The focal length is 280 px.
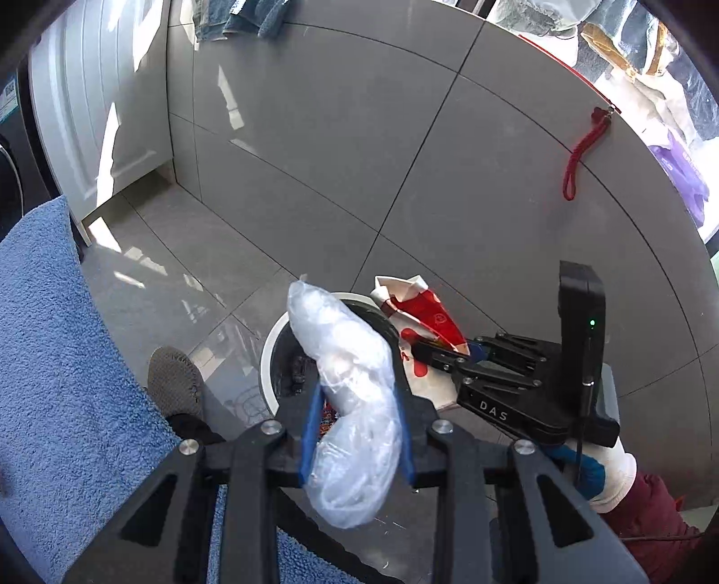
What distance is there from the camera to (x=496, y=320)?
17.65 inches

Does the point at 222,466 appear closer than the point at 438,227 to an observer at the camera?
Yes

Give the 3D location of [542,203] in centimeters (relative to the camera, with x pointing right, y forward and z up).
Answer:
(23.5, 27.2, 12.5)

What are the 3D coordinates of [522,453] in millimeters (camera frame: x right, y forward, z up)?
(49, 61, -44)

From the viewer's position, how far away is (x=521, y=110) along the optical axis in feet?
0.692

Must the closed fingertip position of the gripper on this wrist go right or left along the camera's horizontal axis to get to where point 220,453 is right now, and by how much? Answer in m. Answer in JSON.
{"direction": "left", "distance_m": 0.041}

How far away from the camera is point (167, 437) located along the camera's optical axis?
0.127 metres

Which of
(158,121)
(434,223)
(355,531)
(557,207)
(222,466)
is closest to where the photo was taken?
(222,466)

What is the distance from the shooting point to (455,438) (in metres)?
0.071

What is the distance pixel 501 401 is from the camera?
0.140m

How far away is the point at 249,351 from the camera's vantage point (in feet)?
2.038

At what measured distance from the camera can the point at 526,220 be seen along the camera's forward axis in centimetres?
30.3

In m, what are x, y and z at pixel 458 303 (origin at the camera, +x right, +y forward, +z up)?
(0.186, 0.478, -0.001)

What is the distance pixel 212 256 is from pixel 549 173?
2.608 ft

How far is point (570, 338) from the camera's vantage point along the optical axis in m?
0.117

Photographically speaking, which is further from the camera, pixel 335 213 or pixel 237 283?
pixel 237 283

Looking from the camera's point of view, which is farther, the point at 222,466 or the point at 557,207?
the point at 557,207

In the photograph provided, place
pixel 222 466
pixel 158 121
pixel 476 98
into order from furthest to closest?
pixel 158 121 → pixel 476 98 → pixel 222 466

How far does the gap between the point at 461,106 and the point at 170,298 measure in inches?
29.48

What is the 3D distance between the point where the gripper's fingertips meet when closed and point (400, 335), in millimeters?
106

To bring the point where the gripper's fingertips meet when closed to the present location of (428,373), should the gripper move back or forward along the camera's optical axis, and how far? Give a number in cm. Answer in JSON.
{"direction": "forward", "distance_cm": 9.0}

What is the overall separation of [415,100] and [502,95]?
113 millimetres

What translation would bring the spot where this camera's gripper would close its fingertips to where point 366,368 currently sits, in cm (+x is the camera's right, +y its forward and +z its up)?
(0.4, -2.3, 0.9)

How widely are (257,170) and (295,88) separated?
9.17 inches

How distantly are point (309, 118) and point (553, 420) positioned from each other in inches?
19.25

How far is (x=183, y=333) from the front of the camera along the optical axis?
0.586 meters

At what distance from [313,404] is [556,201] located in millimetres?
350
